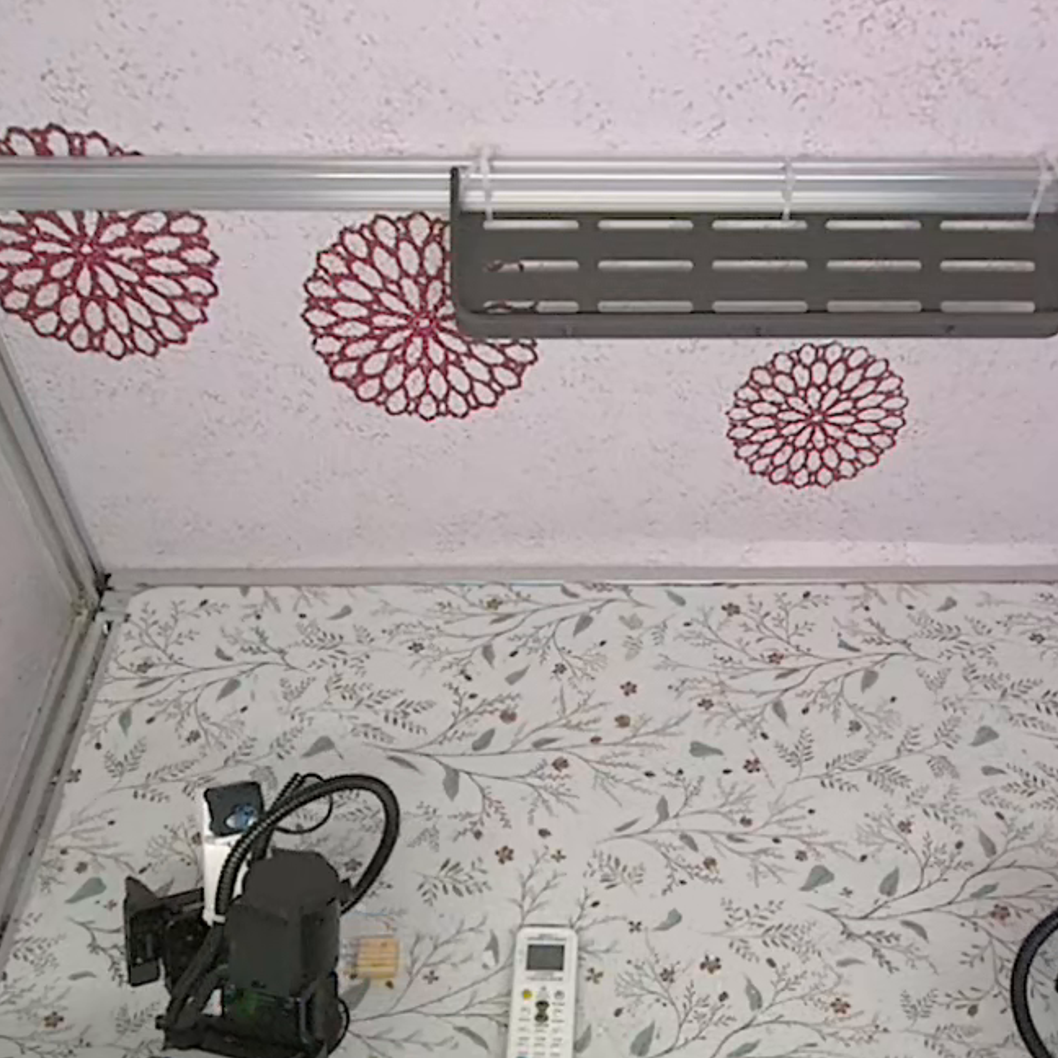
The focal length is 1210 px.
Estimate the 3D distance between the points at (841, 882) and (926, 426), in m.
0.450
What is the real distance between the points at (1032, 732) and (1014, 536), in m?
0.255
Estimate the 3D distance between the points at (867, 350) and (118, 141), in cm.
64.4
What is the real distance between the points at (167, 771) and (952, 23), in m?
0.871
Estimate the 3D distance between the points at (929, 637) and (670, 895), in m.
0.394
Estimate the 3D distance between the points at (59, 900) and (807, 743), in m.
0.654
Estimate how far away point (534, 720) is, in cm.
112.7
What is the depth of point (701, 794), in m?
1.073
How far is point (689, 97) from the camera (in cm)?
91.6
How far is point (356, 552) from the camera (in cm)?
125.9
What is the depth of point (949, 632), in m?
1.200
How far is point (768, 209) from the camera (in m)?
0.950
